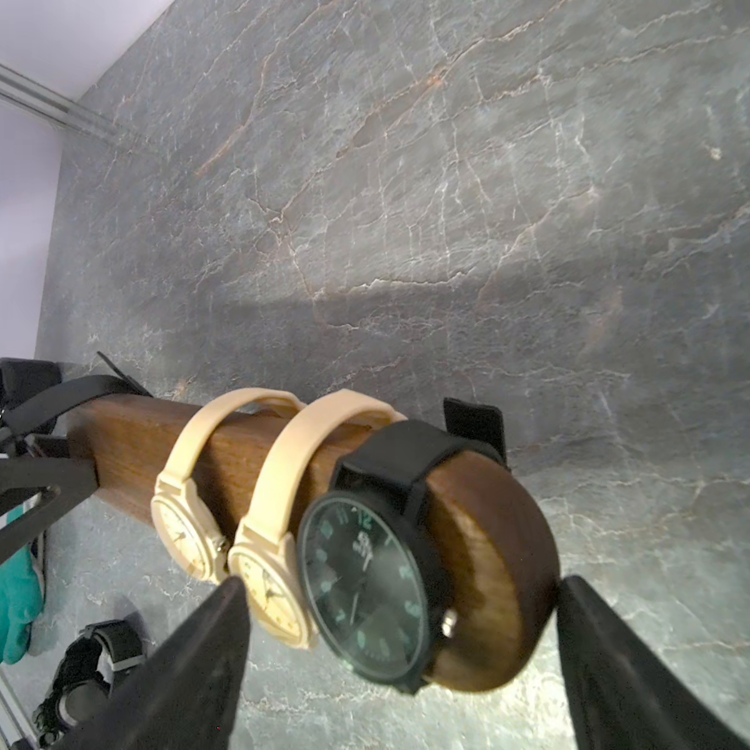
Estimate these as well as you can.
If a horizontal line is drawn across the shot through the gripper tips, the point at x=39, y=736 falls below it.
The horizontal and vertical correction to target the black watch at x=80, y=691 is 25 cm to the left and 27 cm down.
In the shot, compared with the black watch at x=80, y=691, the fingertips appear higher.
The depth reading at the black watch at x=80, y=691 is 32 cm.
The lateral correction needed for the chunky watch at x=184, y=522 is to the left.
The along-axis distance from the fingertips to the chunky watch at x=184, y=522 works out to 4 cm.
